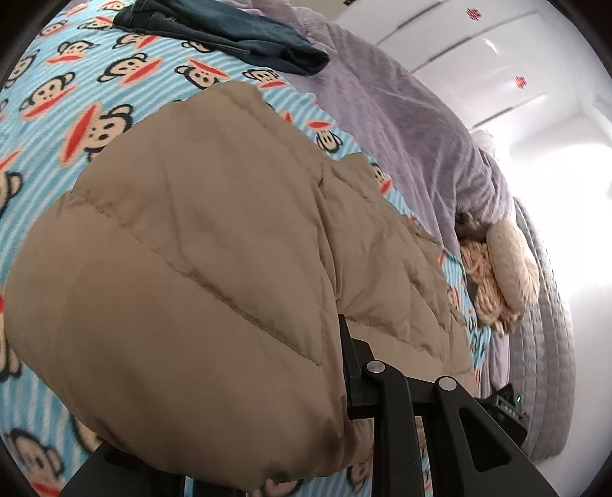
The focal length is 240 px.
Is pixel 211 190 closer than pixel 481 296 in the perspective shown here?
Yes

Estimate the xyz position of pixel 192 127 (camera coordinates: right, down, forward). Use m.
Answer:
(-0.074, -0.086, 0.120)

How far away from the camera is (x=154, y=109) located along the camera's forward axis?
6.35 inches

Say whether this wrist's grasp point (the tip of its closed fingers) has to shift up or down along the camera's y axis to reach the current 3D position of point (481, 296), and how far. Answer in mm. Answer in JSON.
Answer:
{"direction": "down", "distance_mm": 78}

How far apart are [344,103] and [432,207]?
0.39 m

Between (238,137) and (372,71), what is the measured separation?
815 mm

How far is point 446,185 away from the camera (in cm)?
65.4

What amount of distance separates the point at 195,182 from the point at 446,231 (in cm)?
69.1

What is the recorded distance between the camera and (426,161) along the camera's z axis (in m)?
0.64

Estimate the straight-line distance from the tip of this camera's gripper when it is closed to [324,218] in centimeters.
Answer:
8.2

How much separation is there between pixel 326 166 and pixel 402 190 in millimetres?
374

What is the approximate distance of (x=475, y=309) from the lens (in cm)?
60.5

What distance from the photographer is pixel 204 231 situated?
109 millimetres

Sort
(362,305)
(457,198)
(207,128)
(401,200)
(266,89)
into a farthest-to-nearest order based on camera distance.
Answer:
(457,198) > (401,200) > (266,89) > (362,305) > (207,128)

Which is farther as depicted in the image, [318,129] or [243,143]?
[318,129]

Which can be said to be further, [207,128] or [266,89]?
[266,89]

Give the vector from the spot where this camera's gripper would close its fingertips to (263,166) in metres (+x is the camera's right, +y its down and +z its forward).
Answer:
(-0.029, -0.098, 0.016)

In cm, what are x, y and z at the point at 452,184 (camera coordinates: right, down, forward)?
(48.2, -25.2, 64.9)

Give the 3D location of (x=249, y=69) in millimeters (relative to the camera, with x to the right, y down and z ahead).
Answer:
(-95, -315, 284)

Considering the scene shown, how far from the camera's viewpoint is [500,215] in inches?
28.91

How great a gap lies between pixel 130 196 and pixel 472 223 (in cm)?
89.5

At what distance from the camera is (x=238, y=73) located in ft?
0.86

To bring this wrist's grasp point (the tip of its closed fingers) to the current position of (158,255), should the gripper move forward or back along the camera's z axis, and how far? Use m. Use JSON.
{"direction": "back", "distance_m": 0.036}

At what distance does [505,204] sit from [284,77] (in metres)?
0.98

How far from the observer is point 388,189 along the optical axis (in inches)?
16.88

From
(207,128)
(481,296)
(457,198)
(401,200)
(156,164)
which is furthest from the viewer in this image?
(457,198)

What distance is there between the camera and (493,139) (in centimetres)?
127.9
